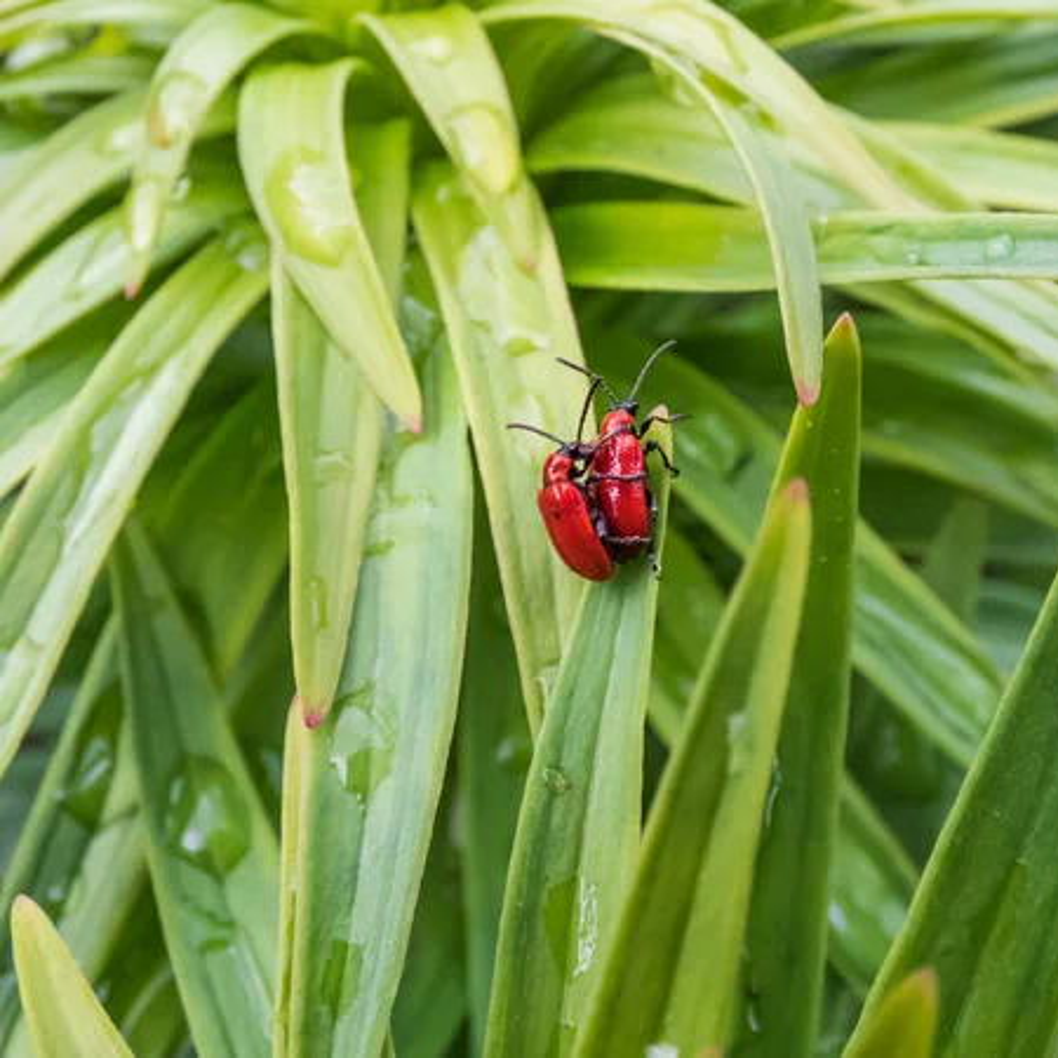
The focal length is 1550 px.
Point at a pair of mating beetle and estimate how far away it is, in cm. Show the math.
Location: (603, 485)
Edges: (588, 579), (652, 353)
Size in the image = √((652 − 588)² + (579 − 353)²) = 235 px
Real size ≈ 1.2 cm
Depth = focal length × real size ÷ size in the image = 1550 × 1.2 ÷ 235 = 7.9 cm
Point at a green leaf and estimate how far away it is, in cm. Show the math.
Location: (335, 424)
Edges: (306, 720), (367, 128)
Size in the image = √((367 − 306)² + (720 − 128)²) = 595 px
Real size ≈ 2.9 cm
Depth = focal length × real size ÷ size in the image = 1550 × 2.9 ÷ 595 = 7.6 cm
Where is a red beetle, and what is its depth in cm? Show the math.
Location: (626, 471)
Edges: (626, 560), (647, 358)
Size in the image = √((647 − 626)² + (560 − 358)²) = 203 px
Real size ≈ 1.1 cm
Depth = focal length × real size ÷ size in the image = 1550 × 1.1 ÷ 203 = 8.4 cm
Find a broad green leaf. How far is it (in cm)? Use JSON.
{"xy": [1030, 330], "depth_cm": 8.4}
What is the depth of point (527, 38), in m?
0.09
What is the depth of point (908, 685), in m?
0.09
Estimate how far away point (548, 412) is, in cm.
7.9
